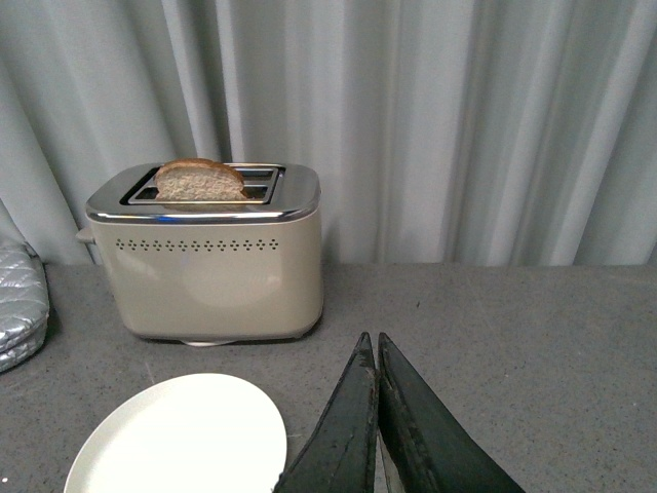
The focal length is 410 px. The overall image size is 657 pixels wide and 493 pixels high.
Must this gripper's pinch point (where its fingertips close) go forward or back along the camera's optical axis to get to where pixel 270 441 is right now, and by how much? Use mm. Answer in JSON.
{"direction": "forward", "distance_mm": 283}

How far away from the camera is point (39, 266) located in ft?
2.045

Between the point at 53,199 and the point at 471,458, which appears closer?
the point at 471,458

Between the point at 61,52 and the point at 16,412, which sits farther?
the point at 61,52

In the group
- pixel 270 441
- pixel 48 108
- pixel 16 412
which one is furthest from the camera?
pixel 48 108

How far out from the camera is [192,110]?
55.4 centimetres

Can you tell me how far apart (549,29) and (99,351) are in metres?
0.676

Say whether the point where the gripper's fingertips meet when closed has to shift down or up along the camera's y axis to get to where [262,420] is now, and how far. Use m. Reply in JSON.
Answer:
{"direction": "down", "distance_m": 0.144}

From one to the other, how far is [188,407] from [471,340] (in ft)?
1.120

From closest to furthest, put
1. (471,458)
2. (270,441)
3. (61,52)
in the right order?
(471,458) < (270,441) < (61,52)

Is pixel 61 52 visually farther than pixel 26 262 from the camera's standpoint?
No

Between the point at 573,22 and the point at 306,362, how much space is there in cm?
53.0

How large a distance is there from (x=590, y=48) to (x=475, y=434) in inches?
19.89

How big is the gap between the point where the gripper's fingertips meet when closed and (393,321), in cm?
45.7

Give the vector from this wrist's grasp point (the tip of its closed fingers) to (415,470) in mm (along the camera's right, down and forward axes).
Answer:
(6, 12, -36)

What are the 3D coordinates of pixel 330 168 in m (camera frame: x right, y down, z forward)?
(0.002, -0.124, 0.613)

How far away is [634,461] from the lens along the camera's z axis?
371mm

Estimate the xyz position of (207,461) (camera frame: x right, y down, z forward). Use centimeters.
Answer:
(-11.2, 19.4, 37.4)

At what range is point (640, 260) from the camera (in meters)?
0.674

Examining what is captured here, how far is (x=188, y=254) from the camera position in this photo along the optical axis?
1.408 feet

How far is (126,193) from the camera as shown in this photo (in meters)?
0.454

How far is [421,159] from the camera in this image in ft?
1.966

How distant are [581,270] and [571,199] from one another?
11.9cm

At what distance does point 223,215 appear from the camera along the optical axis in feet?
1.340

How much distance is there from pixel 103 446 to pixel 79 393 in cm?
9.6

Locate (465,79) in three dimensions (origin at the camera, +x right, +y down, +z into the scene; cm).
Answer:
(17.6, -22.2, 52.4)

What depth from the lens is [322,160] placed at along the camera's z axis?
2.013 feet
